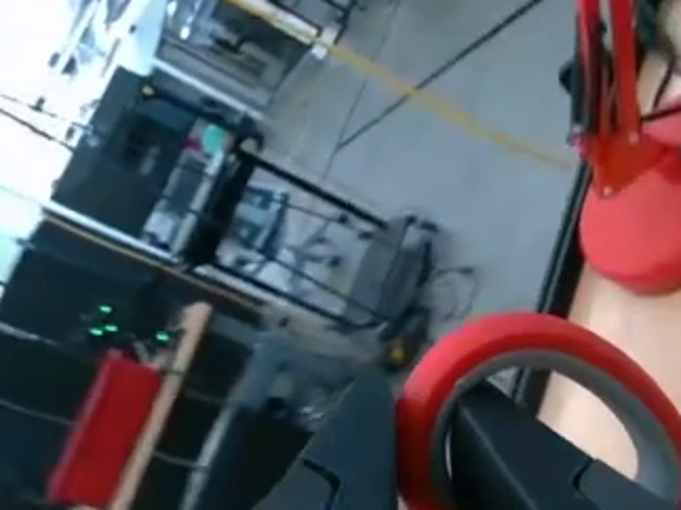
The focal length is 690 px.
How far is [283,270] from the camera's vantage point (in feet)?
10.76

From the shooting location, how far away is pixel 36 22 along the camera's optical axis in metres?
3.82

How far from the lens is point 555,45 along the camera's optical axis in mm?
2748

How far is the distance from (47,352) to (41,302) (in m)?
0.22

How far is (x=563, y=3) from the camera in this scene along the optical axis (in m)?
2.85

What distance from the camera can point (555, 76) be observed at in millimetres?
2624

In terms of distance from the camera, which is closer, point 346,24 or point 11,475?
point 11,475

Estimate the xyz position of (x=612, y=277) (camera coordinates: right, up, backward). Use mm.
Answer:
(185, -15, -459)

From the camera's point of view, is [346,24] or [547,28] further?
[346,24]

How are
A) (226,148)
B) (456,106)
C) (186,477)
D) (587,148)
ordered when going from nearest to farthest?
(587,148), (186,477), (226,148), (456,106)

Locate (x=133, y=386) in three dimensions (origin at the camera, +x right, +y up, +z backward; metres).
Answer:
(-0.681, -0.436, -2.256)

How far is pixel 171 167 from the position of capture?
2.92 metres

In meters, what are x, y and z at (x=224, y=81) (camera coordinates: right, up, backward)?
(-0.798, 1.198, -4.781)

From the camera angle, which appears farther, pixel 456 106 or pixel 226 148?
pixel 456 106

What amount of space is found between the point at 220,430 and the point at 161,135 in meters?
1.28

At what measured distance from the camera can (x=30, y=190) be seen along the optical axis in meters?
3.41

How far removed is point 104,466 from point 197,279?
0.90 m

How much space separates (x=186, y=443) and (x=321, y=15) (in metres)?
3.96

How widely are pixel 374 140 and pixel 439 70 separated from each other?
72.7 centimetres

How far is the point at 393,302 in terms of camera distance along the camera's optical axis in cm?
295.6

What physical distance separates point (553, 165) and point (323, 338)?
1.20 m

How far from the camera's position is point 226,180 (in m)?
2.80

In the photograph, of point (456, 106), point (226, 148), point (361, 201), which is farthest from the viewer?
point (361, 201)
